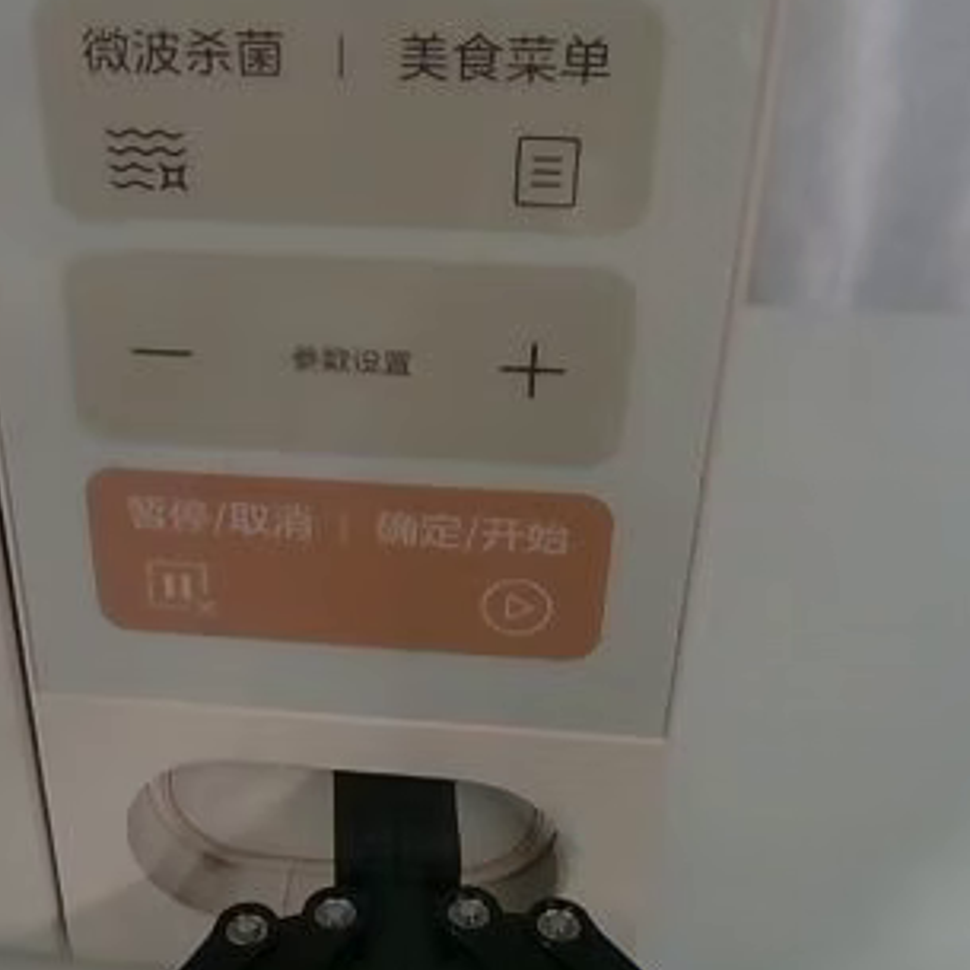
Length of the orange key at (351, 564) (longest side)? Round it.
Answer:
0.06 metres
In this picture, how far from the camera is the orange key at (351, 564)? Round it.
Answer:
0.14 metres
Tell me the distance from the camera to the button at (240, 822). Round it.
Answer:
0.16 metres
